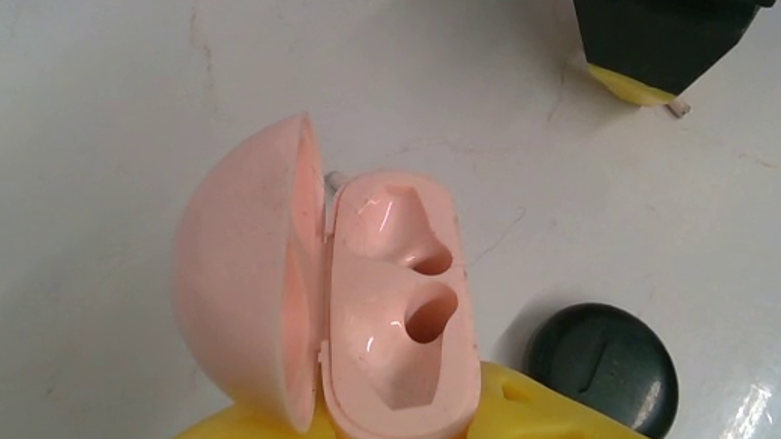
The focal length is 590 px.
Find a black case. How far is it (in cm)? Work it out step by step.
Location: (605, 365)
Edges: (542, 327), (677, 394)
Size in the image = √((677 - 542)² + (394 - 327)²) = 151 px
True size ≈ 4.6 cm
Depth = focal length · true size / size in the image = 590 · 4.6 / 151 = 18.0 cm
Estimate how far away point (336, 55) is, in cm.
26.0
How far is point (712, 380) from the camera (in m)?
0.205
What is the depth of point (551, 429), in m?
0.070
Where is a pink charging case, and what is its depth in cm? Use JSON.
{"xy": [394, 305], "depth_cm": 8.2}
